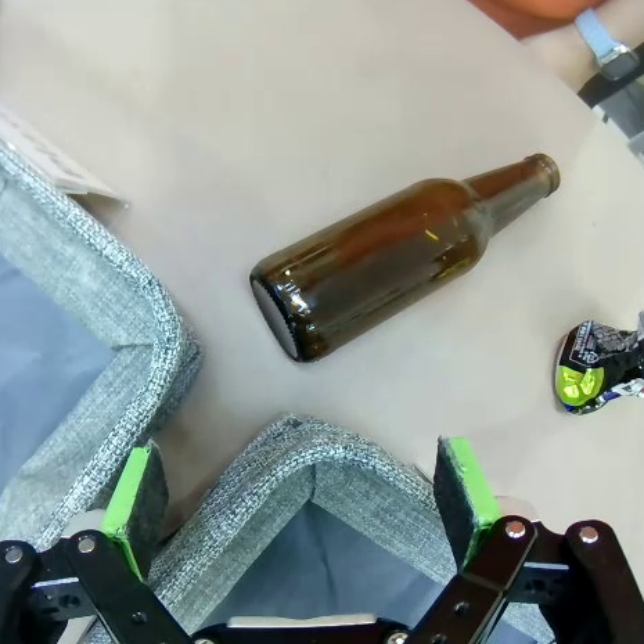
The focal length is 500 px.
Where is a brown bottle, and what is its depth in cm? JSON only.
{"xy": [346, 277], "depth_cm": 22.2}
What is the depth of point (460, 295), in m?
0.283
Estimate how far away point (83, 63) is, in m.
0.268
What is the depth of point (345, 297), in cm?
22.2
